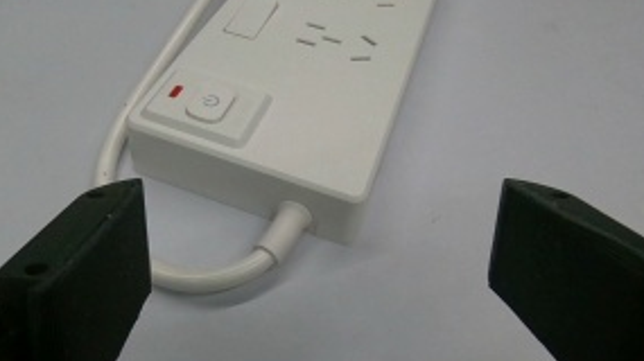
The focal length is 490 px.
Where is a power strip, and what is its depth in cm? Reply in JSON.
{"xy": [260, 120], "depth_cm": 17.2}
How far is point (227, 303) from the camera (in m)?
0.156
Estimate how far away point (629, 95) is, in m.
0.236
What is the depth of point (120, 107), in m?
0.204
